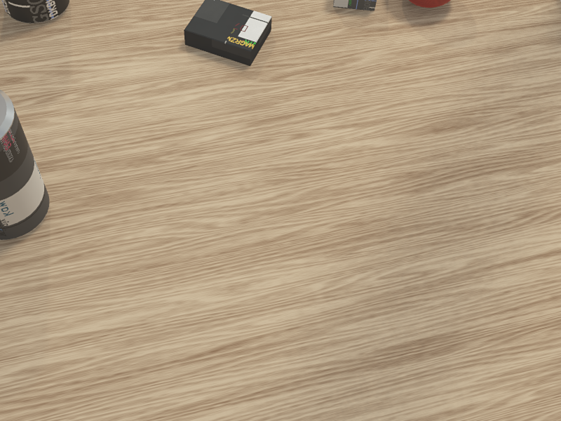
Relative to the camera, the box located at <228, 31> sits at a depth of 69.4 cm.
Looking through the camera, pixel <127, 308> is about 55.0 cm away.
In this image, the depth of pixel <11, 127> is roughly 49.5 cm.
